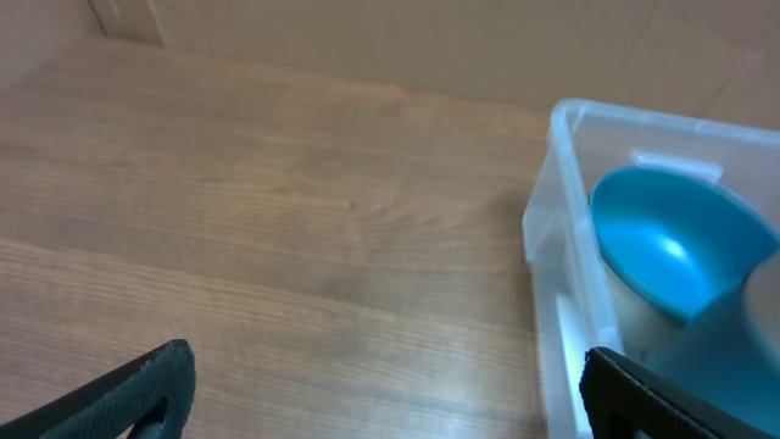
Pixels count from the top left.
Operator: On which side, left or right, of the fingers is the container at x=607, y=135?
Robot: right
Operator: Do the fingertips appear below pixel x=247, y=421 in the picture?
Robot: no
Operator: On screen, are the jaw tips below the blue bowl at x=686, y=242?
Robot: yes
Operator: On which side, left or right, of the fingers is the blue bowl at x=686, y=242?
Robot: right
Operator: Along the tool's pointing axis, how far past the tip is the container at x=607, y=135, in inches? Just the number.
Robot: 11.9
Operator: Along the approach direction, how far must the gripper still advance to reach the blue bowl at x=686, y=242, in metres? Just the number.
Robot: 0.270
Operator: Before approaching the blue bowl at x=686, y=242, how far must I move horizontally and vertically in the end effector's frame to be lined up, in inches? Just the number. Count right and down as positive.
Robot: 11.5, 4.6
